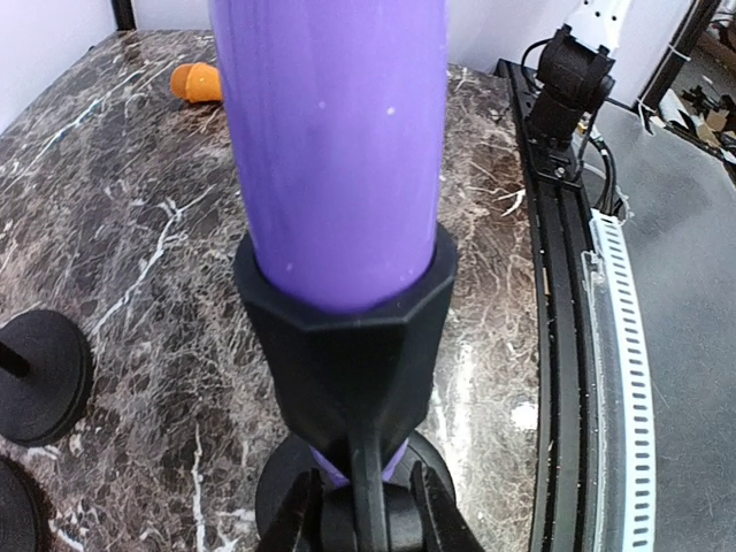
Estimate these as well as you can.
For the point at (x=576, y=474) and the point at (x=331, y=156), whose distance to the camera is larger?

Farther: the point at (x=576, y=474)

Depth of the point at (x=296, y=43) from the viewer?

Depth: 4.2 centimeters.

how far away is the point at (x=671, y=240) from the camera in this shot

39.2 centimeters.

Give the depth of the point at (x=153, y=312) relative to the camera.

That's 27.8 centimeters.

Is the point at (x=93, y=537) at less than 10 centimeters from the camera?

No

Distance, the point at (x=608, y=316) to the point at (x=153, y=312)?

39.7 centimeters or so.

